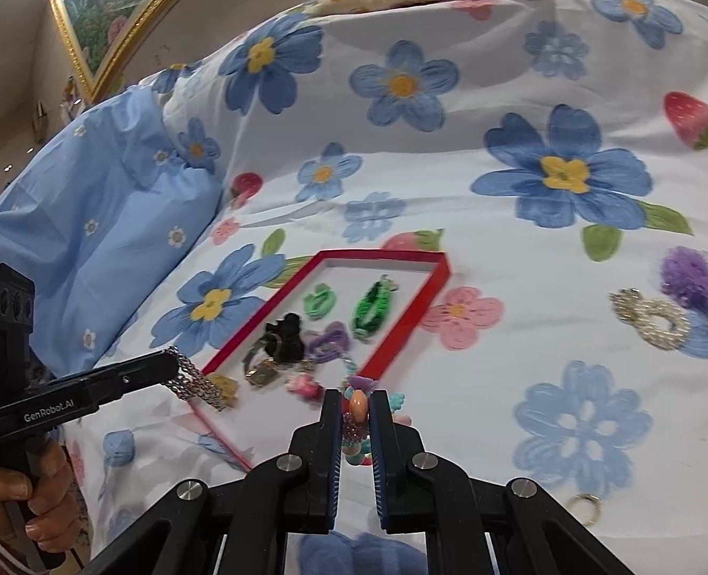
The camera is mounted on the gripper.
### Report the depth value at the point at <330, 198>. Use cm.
57.2

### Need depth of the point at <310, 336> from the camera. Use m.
0.345

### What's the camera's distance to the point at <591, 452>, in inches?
6.2

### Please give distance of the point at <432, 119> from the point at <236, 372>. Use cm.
48.4

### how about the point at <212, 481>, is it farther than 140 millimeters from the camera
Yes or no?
yes

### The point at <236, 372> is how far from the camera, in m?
0.375

